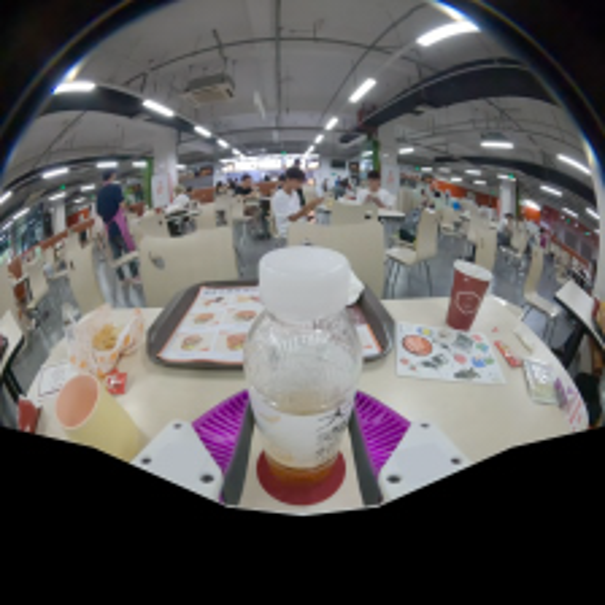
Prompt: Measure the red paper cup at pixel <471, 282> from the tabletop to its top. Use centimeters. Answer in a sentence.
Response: It stands 12.0 centimetres high.

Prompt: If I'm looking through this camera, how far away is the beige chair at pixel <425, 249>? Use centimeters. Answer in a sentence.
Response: The camera is 175.9 centimetres from the beige chair at pixel <425, 249>.

